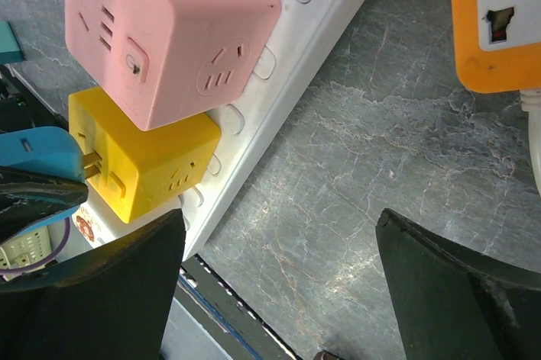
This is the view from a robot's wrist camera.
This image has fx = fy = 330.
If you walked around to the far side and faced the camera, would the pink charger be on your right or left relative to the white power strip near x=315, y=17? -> Right
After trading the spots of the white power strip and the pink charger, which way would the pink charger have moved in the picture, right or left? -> Right
